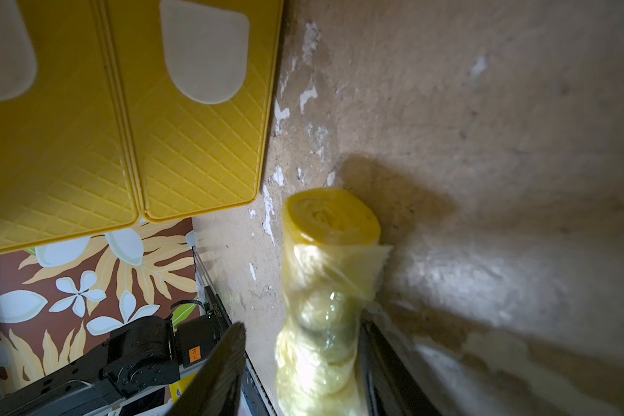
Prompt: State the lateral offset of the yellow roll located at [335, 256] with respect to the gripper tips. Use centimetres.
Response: 1.0 cm right or so.

